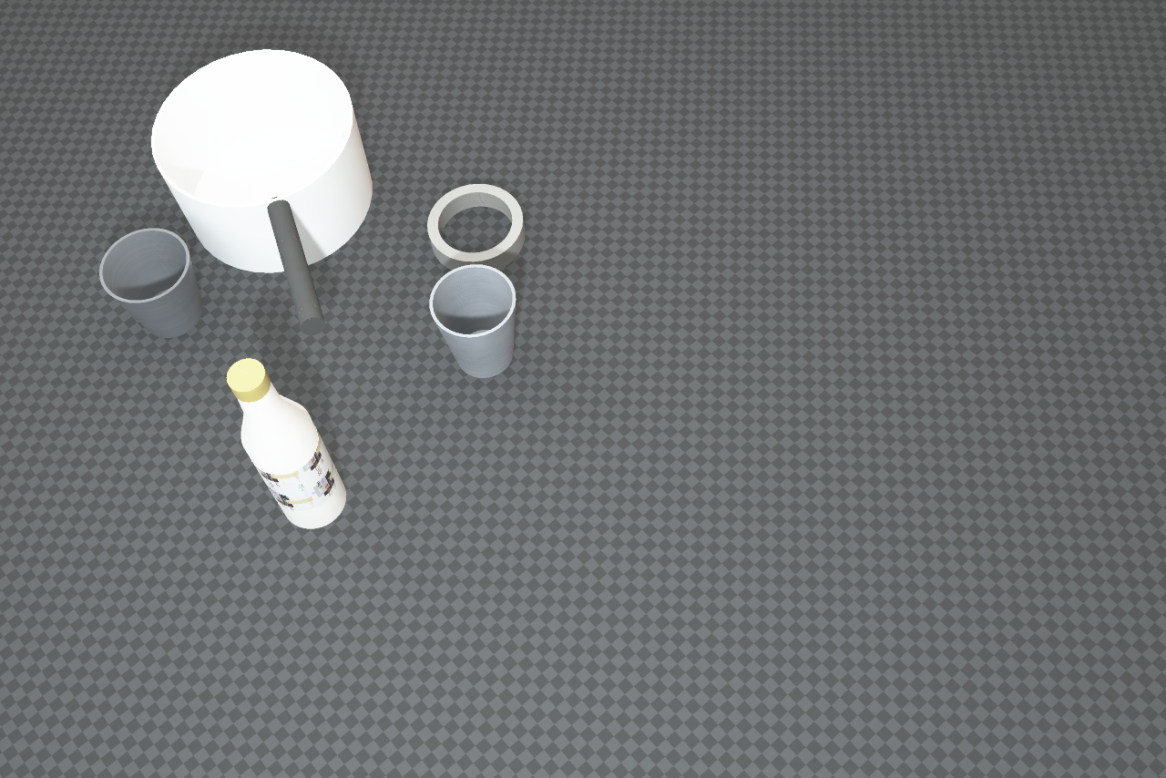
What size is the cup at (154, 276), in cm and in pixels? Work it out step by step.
Physical size ≈ 10.8 cm
Endpoints: (118, 239), (198, 320)
Size in the image = sqrt((198 - 118)^2 + (320 - 239)^2) = 114 px
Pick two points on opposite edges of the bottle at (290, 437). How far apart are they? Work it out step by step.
Physical size ≈ 5.8 cm
Endpoints: (252, 460), (313, 424)
Size in the image = sqrt((313 - 252)^2 + (460 - 424)^2) = 71 px
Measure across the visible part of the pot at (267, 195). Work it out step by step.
Physical size ≈ 19.2 cm
Endpoints: (197, 236), (361, 142)
Size in the image = sqrt((361 - 197)^2 + (236 - 142)^2) = 189 px
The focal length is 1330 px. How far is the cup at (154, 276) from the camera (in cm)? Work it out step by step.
Distance = focal length * physical size / size in the image = 1330 * 10.8 / 114 = 126.0 cm
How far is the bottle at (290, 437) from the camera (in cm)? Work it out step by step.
Distance = focal length * physical size / size in the image = 1330 * 5.8 / 71 = 108.6 cm
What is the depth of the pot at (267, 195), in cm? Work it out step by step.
Distance = focal length * physical size / size in the image = 1330 * 19.2 / 189 = 135.1 cm
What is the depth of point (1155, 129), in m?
1.390
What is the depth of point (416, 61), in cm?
149.4
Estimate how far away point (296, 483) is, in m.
1.136
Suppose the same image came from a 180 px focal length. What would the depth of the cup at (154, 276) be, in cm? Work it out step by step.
Distance = focal length * physical size / size in the image = 180 * 10.8 / 114 = 17.1 cm
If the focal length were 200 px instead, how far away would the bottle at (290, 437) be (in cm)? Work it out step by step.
Distance = focal length * physical size / size in the image = 200 * 5.8 / 71 = 16.3 cm
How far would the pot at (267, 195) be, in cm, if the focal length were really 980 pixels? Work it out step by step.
Distance = focal length * physical size / size in the image = 980 * 19.2 / 189 = 99.6 cm
